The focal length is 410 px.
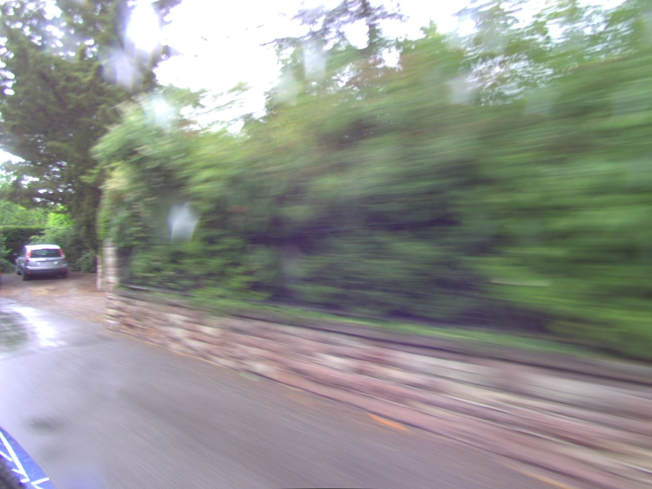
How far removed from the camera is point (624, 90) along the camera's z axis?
98.9 inches

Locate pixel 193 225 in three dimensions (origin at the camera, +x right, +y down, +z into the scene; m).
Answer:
(-1.77, -0.25, 5.45)

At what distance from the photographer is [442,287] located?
3.15 metres

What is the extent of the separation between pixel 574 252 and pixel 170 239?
528cm

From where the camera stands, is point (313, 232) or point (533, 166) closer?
point (533, 166)

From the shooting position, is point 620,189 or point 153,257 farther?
point 153,257

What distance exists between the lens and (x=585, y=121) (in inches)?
106

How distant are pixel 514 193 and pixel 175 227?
4513 mm

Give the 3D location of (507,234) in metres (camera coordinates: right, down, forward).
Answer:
(1.22, -0.07, 2.73)

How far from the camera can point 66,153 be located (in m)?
15.3

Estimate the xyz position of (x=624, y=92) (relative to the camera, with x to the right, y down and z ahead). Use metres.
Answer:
(1.86, -0.92, 2.51)

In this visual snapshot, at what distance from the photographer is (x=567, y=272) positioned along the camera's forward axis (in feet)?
8.39

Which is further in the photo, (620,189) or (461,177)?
(461,177)

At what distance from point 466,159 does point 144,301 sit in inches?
210

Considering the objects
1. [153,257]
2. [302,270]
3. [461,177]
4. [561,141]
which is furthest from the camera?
[153,257]

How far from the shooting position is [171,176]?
5372mm

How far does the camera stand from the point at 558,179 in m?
2.47

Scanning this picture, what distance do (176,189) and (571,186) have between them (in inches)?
189

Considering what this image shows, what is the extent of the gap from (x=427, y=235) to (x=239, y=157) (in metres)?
2.28

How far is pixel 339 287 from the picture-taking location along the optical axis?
3.91 metres

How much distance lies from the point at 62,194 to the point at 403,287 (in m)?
17.3

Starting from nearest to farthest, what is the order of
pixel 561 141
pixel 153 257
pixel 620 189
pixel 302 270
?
pixel 620 189 → pixel 561 141 → pixel 302 270 → pixel 153 257

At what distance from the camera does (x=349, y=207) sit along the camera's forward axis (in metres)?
3.64
